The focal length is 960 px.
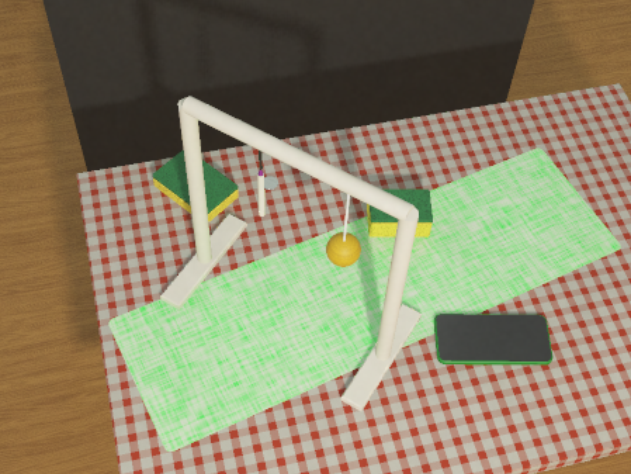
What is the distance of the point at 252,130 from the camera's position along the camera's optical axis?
1.020m

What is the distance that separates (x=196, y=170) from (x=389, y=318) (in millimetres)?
286

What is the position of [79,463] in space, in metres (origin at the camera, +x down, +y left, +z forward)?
(0.449, 0.469, 1.903)

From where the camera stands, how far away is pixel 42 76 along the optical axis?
8.209 ft

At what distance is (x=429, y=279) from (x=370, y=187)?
0.351 meters

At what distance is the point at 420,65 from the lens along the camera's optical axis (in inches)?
73.68

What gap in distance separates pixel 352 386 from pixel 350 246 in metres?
0.209

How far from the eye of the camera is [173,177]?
135.3 cm

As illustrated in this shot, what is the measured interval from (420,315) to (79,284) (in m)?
1.108

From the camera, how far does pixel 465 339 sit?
1.238 m

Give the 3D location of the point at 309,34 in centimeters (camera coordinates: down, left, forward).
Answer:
(-36.3, 1.0, 173.4)

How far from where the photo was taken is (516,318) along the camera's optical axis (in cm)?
125.9

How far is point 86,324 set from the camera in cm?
208.5

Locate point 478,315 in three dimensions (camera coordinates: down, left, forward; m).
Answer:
(0.103, -0.214, 1.260)

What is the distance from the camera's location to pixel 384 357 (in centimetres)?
120.7

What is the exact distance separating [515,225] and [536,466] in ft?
1.172

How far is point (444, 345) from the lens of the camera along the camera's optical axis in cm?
123.2
